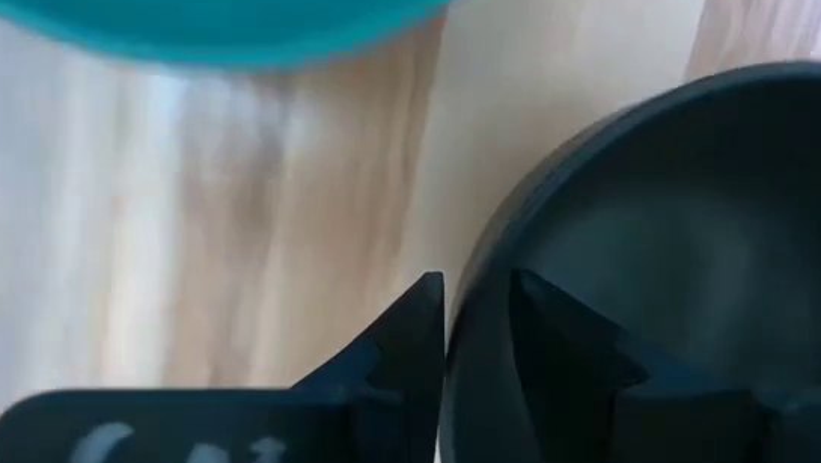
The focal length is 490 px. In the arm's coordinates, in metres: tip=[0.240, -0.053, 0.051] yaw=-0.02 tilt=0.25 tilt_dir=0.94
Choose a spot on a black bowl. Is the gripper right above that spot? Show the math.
Black bowl: at (711, 217)
Spot straight below the gripper: (433, 235)
Error right in the picture ≈ 0.082 m
Error up in the picture ≈ 0.010 m
Picture right, in the arm's axes = (cos(yaw), sin(yaw)) = (cos(-0.02), sin(-0.02)) = (1.000, -0.020)
Picture up, in the arm's axes = (-sin(yaw), cos(yaw)) = (0.020, 1.000)
Move = error right × picture right + error up × picture up = 0.082 × (1.000, -0.020) + 0.010 × (0.020, 1.000) = (0.082, 0.008) m
New position = tip + move = (0.240, -0.053) + (0.082, 0.008) = (0.322, -0.045) m
Distance to move = √(0.082² + 0.008²) = 0.082 m
Lined up (within 0.02 m)? 0.082 ≥ 0.02, so no
